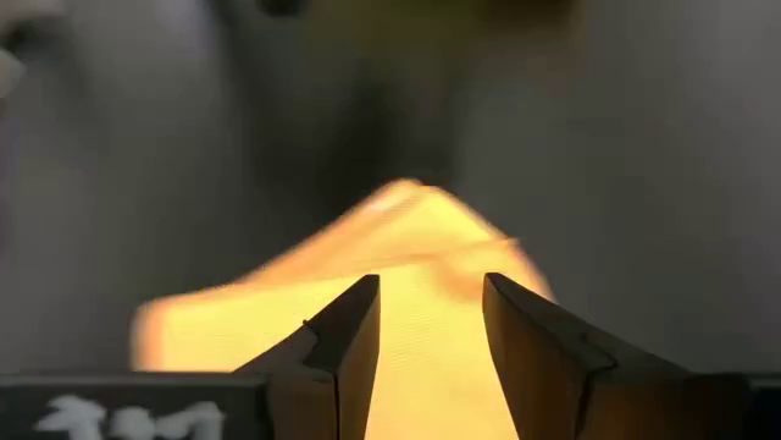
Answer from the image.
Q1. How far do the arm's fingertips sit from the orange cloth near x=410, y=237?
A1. 8.1 cm

